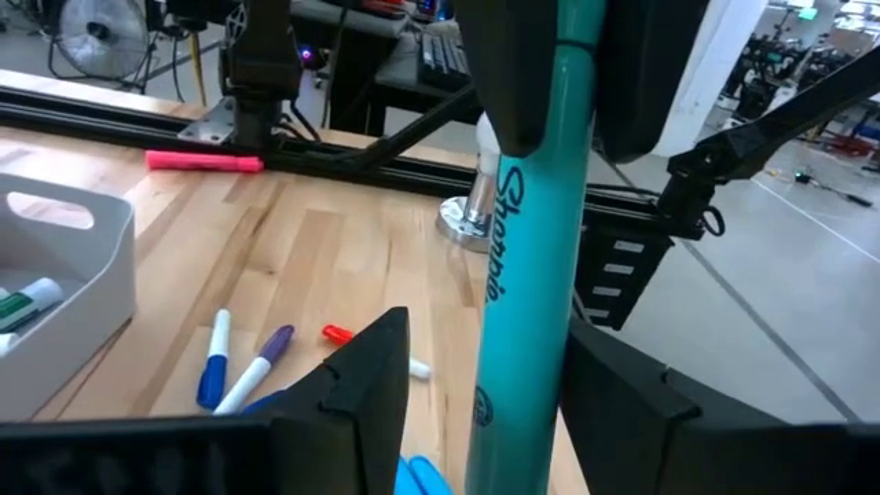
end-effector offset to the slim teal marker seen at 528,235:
Right: 0.6 cm, up: 2.9 cm and back: 1.7 cm
